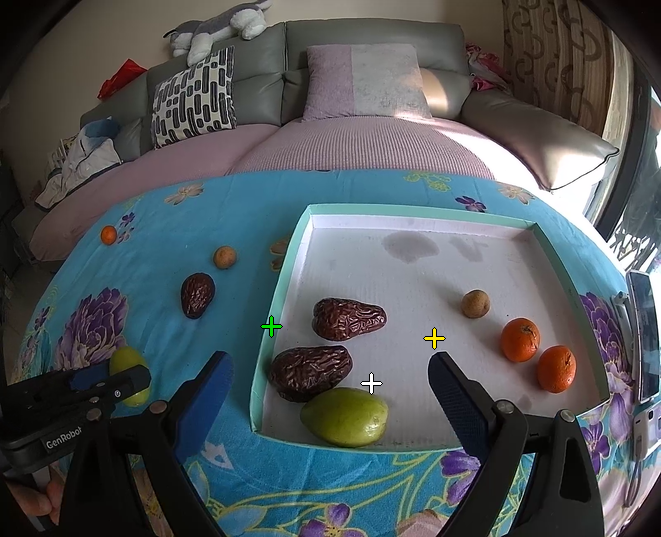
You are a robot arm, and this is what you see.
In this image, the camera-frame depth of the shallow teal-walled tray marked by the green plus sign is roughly 18.3 cm.
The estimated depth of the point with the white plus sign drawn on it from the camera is 17.2 cm.
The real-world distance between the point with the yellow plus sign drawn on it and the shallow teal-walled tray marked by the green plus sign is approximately 12.9 cm.
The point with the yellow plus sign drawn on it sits 18.9 cm from the camera.
